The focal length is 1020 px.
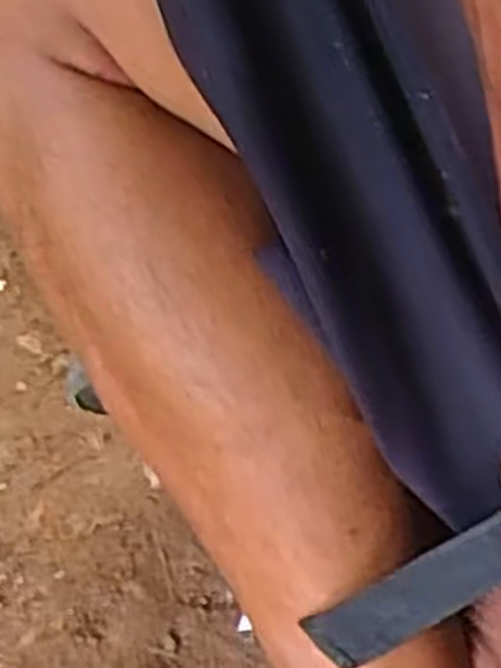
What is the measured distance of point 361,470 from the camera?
34.3 centimetres

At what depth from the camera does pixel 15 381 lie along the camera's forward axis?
0.526 metres

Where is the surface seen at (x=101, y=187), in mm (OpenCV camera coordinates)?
(-46, -46, 315)

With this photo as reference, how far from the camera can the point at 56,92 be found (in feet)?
1.022

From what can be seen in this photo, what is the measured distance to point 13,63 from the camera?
310mm

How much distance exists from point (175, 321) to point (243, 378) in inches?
1.11

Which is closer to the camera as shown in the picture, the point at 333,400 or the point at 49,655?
the point at 333,400

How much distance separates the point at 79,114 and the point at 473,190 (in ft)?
0.410

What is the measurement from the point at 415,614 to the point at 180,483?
0.090 metres

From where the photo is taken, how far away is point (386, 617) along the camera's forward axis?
33.8 centimetres

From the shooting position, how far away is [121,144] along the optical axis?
1.033ft

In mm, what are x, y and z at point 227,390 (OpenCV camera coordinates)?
(-7, 18, 326)

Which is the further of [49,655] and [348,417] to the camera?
[49,655]

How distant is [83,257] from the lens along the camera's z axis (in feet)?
1.063

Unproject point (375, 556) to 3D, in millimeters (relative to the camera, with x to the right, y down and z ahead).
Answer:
(43, 76, 350)

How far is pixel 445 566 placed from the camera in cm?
32.6

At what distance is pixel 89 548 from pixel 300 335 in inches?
8.25

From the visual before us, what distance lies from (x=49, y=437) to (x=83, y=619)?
9.1 centimetres

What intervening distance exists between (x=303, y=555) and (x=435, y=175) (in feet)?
0.441

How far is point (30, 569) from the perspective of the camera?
19.11 inches
